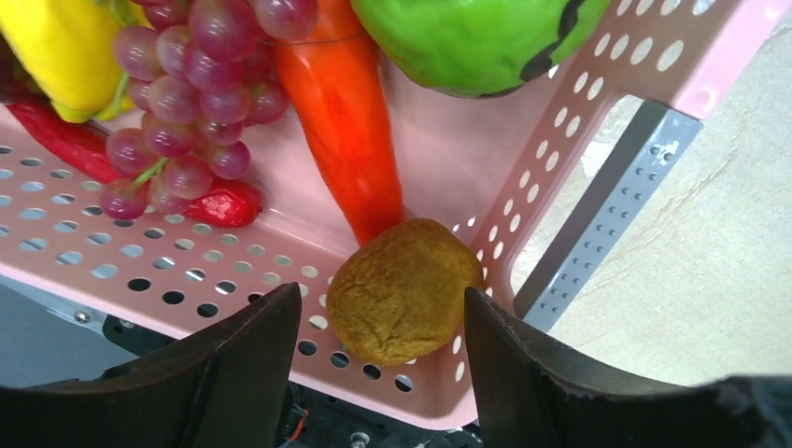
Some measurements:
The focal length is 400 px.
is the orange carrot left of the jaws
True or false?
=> true
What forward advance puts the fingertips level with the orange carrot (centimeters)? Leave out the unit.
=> 5.9
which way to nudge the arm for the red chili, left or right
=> left
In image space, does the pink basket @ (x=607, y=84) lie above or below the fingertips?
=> above
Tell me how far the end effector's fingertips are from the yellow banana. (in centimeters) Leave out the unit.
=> 13.7
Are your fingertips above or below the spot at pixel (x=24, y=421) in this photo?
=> above
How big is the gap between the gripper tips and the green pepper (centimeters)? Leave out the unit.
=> 9.0
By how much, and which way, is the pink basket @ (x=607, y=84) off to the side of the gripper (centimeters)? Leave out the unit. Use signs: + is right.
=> 7.8
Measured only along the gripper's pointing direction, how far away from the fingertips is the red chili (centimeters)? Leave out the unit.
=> 7.1
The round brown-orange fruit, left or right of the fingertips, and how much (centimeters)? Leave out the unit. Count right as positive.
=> 0.8
